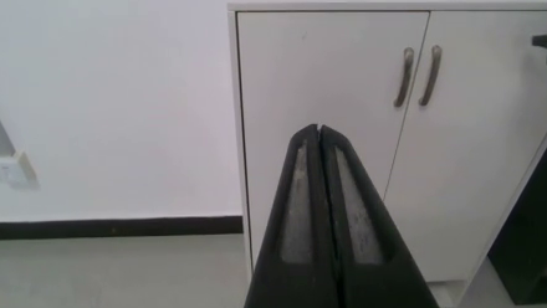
[INFO] depth of the cabinet at x=388, y=114: 62.5 cm
[INFO] greater camera distance (the surface at x=187, y=95, the surface at x=66, y=220): the surface at x=66, y=220
[INFO] the surface at x=133, y=0/the surface at x=533, y=78 closer to camera: the surface at x=533, y=78
[INFO] distance between the cabinet at x=388, y=114 and the surface at x=187, y=95: 46.9 cm
[INFO] distant one of the surface at x=98, y=282, the surface at x=245, y=93: the surface at x=98, y=282
